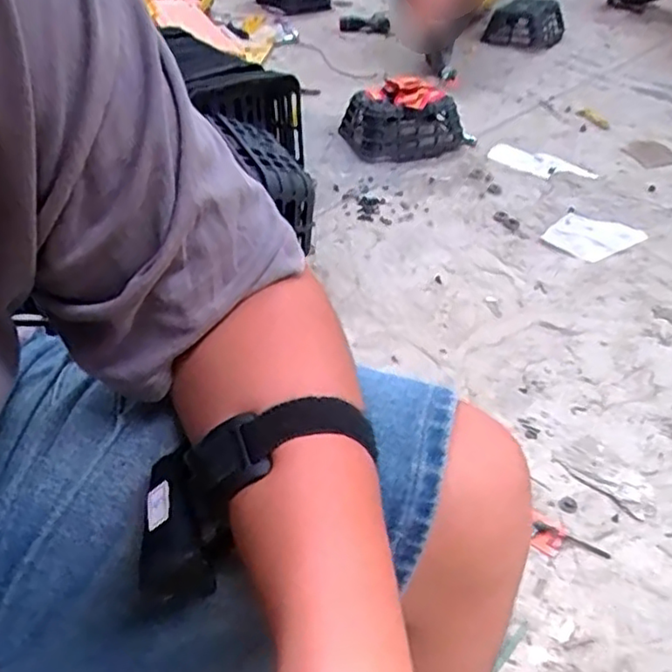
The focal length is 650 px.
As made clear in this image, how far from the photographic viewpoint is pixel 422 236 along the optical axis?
1463mm

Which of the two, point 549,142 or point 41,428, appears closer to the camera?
point 41,428

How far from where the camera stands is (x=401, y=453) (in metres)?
0.355

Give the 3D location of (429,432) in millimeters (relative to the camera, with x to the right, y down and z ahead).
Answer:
(52, 54, 365)

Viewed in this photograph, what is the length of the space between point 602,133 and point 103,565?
1741 millimetres

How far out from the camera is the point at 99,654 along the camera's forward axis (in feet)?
1.233

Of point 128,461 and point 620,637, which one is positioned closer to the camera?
point 128,461

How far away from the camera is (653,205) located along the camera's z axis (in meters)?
1.665

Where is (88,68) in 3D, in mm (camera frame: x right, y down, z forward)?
(-90, -98, 239)

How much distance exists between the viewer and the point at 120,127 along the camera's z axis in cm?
25.9

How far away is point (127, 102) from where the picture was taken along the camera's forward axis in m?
0.259

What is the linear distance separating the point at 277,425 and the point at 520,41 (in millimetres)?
2565

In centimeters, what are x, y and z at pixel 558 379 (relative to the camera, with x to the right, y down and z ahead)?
(39.6, 7.7, 116.6)

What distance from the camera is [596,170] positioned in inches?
70.11

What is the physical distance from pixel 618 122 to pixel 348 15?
4.180ft

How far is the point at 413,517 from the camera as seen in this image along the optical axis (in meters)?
0.347

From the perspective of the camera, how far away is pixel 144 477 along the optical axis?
14.51 inches

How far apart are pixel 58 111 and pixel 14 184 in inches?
1.24

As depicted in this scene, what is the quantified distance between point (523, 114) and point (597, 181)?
448mm

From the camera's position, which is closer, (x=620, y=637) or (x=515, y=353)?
(x=620, y=637)

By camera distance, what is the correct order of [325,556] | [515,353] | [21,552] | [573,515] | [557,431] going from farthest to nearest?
1. [515,353]
2. [557,431]
3. [573,515]
4. [21,552]
5. [325,556]

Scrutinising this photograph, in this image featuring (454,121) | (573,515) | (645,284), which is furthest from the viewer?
(454,121)

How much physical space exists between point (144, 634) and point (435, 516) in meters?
0.179
